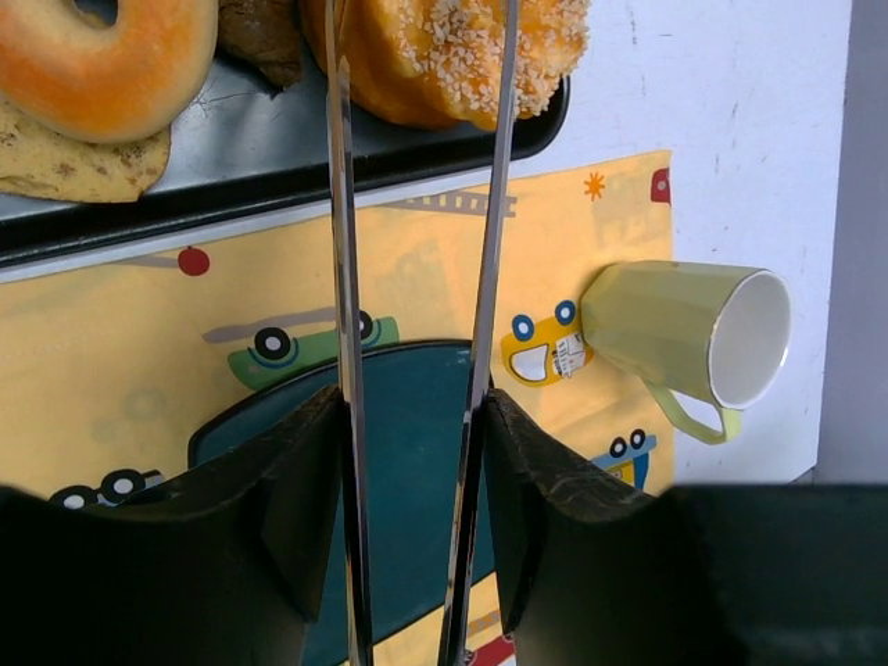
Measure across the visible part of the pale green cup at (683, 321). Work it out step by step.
Actual size ≈ 12.3 cm
Endpoints: (606, 269), (772, 382)
Size in pixels = √((772 - 606)² + (382 - 269)²) = 201 px
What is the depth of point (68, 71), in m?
0.170
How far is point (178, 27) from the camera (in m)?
0.174
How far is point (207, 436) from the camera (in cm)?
25.6
